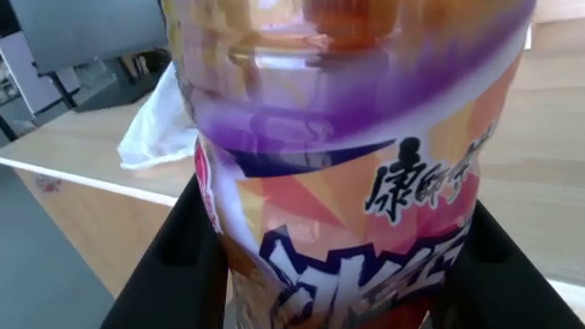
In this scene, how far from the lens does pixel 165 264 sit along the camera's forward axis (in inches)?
3.13

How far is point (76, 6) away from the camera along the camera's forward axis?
3.384 feet

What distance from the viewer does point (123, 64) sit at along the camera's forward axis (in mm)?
1064

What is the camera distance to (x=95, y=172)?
661 millimetres

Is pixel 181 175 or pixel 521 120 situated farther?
pixel 181 175

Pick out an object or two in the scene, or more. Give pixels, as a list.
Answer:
- bottle (353, 151)

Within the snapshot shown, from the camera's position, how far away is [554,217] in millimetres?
286

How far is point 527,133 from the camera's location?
37.0cm

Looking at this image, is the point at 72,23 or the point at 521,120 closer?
the point at 521,120

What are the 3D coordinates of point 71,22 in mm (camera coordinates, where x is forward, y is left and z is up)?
(1071, 608, 392)

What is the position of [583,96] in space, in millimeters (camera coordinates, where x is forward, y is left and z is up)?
(386, -288, 67)

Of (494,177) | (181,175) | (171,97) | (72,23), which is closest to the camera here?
(494,177)

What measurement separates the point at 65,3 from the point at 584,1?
3.783ft

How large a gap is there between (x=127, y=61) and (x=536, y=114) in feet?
3.296

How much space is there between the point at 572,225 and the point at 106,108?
1.023m

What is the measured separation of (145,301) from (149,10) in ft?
3.138

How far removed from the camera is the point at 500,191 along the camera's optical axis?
12.74 inches

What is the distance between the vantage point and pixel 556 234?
0.275 m
